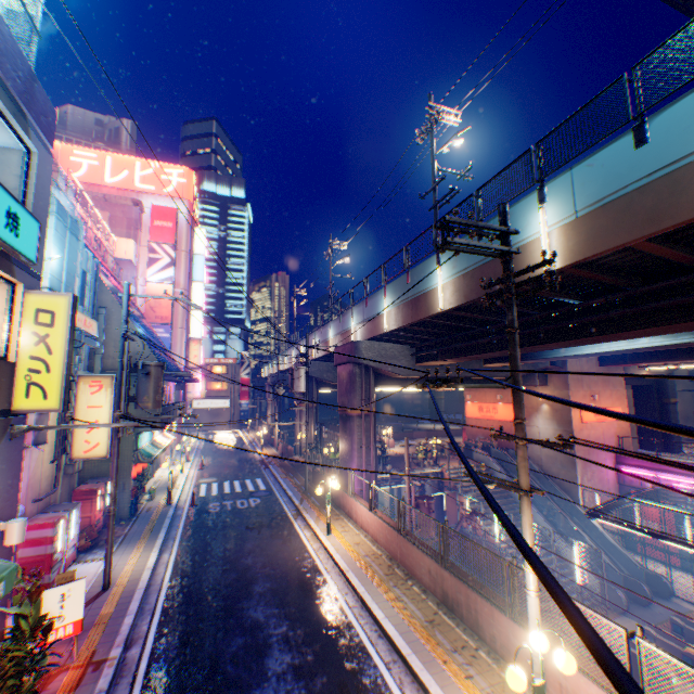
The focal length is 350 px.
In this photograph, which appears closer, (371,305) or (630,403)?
(371,305)

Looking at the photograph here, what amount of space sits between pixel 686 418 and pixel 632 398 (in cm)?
1468

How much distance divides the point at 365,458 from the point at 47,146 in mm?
19279

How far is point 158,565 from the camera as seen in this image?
42.1ft

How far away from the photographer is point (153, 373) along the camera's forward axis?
39.0 ft

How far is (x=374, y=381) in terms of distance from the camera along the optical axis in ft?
75.4

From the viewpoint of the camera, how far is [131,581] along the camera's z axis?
37.3ft

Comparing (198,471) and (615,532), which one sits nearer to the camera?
(615,532)

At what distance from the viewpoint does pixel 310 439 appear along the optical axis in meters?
34.2

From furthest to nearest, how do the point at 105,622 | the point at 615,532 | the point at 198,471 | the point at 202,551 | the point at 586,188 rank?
the point at 198,471 > the point at 615,532 > the point at 202,551 > the point at 105,622 > the point at 586,188

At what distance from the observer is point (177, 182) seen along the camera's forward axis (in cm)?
4069

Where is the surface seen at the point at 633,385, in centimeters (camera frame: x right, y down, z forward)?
(2828, 380, 3422)

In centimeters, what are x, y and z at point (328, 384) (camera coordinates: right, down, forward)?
(-199, 392, 3638)

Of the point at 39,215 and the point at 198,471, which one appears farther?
the point at 198,471

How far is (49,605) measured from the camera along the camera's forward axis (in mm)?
7895

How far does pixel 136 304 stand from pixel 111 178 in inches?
654

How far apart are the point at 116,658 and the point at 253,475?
62.5 feet

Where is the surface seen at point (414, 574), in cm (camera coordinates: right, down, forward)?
(221, 741, 1132)

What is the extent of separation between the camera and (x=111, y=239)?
35.2 m

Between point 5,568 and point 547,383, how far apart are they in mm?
31433

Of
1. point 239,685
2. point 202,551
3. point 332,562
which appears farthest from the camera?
point 202,551

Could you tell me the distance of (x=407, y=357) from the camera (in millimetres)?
22422

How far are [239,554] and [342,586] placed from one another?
472 cm
